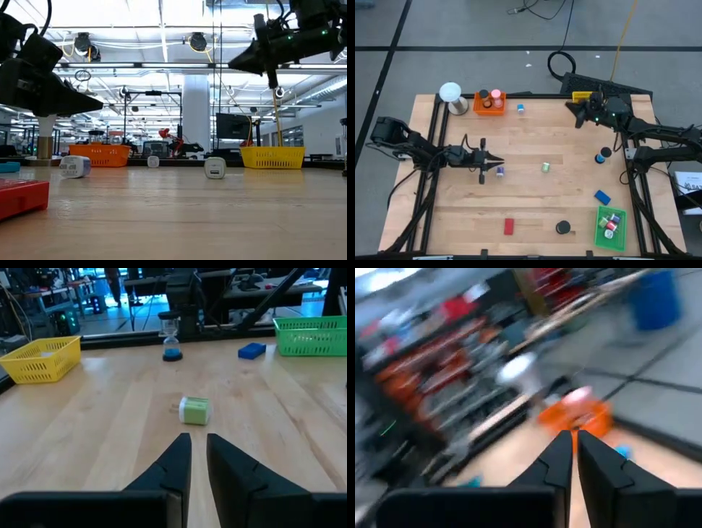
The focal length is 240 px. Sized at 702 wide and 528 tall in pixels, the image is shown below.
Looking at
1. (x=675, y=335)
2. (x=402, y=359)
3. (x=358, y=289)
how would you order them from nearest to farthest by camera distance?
(x=402, y=359)
(x=675, y=335)
(x=358, y=289)

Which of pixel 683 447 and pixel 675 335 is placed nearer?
pixel 683 447

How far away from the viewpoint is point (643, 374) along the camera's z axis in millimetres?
2142

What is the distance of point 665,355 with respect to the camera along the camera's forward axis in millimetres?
2236

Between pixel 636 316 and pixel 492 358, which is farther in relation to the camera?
pixel 636 316

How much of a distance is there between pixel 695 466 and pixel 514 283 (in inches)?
158.49

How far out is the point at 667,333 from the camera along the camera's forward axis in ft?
8.478

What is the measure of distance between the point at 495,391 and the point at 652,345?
183.7 centimetres

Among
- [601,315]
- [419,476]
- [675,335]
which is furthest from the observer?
[601,315]

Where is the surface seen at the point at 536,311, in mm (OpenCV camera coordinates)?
(109, -1188, 3225)

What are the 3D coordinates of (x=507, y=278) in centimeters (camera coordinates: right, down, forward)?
(-32.1, -189.2, 376.1)

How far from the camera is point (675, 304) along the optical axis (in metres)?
2.699

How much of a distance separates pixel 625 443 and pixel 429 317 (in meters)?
2.069

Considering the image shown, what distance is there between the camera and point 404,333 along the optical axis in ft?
6.962

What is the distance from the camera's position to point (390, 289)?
138.22 inches

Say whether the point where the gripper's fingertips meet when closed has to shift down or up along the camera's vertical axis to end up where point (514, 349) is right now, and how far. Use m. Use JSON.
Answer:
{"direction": "up", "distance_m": 0.461}

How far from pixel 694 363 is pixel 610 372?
0.814 meters

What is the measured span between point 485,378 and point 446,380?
33.3 cm

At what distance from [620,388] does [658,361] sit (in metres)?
0.498

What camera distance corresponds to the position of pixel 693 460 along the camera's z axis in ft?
1.063

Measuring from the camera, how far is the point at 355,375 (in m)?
0.487

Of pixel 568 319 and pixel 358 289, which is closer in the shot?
pixel 568 319

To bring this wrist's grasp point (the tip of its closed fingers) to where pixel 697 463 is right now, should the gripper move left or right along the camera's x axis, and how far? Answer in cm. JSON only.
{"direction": "right", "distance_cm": 22.5}

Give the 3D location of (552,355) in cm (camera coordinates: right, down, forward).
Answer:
(43.2, -75.7, 410.8)

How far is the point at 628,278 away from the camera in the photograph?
2.418 metres

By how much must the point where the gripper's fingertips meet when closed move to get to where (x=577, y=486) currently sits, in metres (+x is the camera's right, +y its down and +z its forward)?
(0.064, 0.136, 0.292)

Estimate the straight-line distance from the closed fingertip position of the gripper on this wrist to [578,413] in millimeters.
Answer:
388
